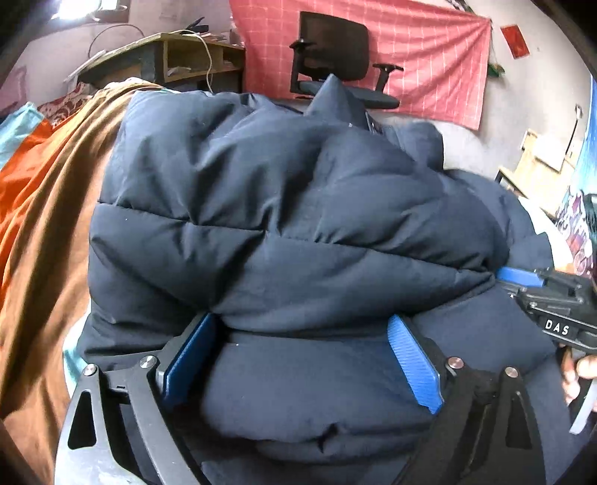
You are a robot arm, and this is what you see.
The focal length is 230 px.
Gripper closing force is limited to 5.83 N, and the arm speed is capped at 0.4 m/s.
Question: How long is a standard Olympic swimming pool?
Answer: An Olympic swimming pool is 50 metres long.

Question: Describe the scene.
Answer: A dark navy padded garment fills the middle of the view, with black gripper jaws with blue pads in front of it. Another similar gripper is held by a hand at the right. Behind are a black office chair, a desk, a red checked cloth on the wall and brown and orange fabric on the left.

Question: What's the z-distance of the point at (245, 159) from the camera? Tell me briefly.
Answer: 0.099m from the camera.

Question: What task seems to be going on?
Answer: Folding or handling a padded jacket

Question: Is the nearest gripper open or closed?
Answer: Open

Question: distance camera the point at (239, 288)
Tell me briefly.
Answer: Depth: 0.103m.

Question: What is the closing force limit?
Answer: 5.83 N

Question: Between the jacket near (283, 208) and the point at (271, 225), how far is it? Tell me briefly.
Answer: Roughly 0.009m in a straight line.

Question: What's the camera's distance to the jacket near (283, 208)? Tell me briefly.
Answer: Its depth is about 0.100m.

